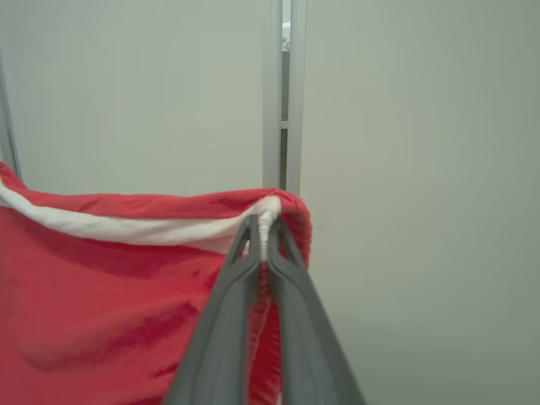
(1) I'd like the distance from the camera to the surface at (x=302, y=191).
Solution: Somewhere near 23.5in.
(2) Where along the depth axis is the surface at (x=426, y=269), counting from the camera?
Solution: Its depth is about 21.1in.
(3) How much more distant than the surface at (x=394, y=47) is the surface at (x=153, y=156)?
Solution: Roughly 8.9in.
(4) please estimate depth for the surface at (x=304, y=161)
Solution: The camera is 23.0in from the surface at (x=304, y=161).
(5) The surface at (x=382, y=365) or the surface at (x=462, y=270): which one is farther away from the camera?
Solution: The surface at (x=382, y=365).
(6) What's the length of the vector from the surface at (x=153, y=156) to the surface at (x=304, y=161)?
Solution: 15.9in
